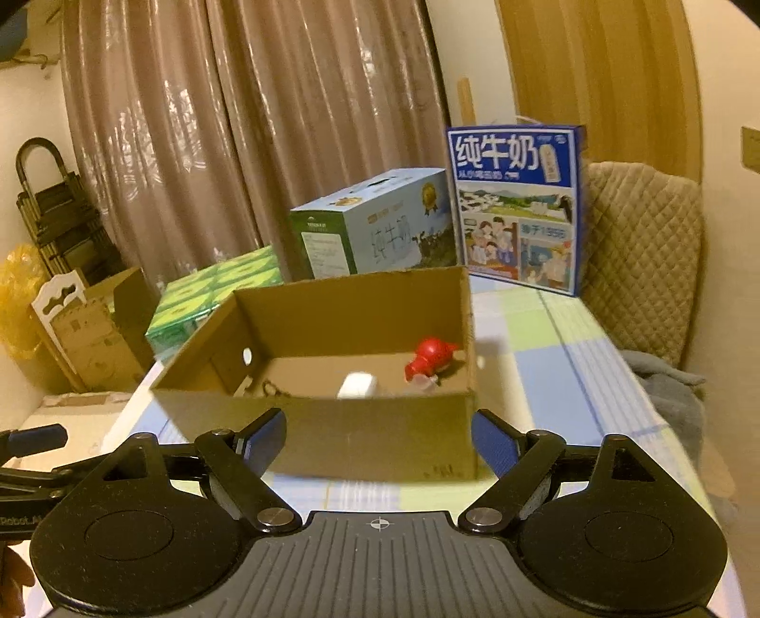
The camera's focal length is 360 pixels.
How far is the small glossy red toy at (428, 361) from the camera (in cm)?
43.9
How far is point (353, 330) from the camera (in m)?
0.49
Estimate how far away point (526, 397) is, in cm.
39.1
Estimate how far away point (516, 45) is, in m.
0.45
